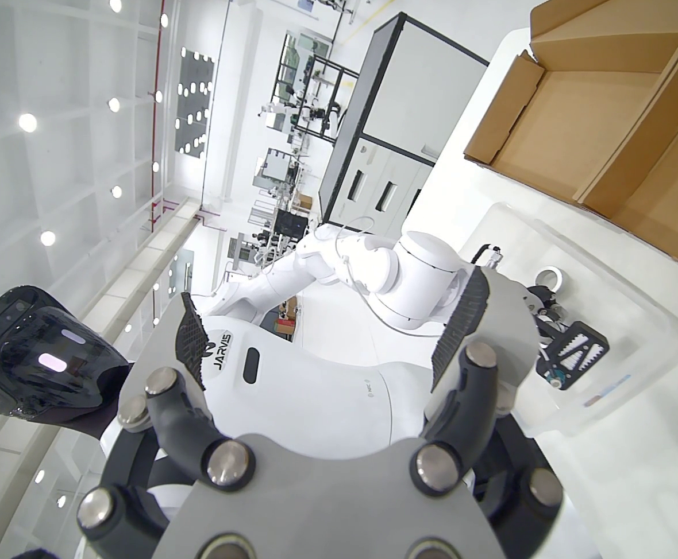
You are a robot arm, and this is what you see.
Query: What's the depth to the spot at pixel (338, 212)? Use m. Roughly is fine.
Result: around 1.1 meters
Query: Does the camera see the spot at pixel (155, 100) from a shorter distance than the spot at pixel (100, 22)? (yes/no)
Result: no
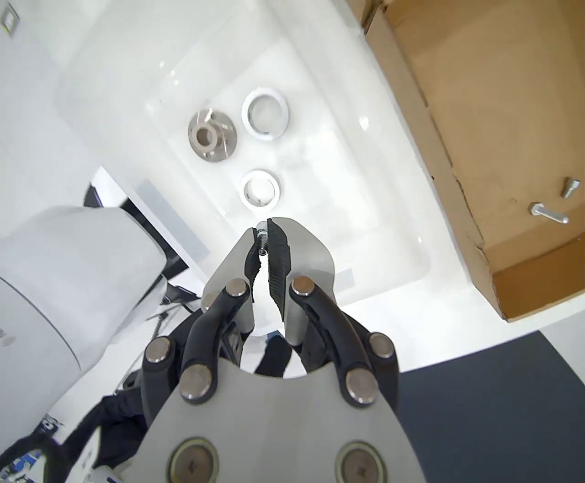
Query: What's the depth to the spot at pixel (396, 303)? Use m. Roughly is fine.
Result: around 0.3 meters
Query: Does the camera see the spot at pixel (373, 356) from a shorter distance than the spot at pixel (249, 40)? (yes/no)
Result: yes
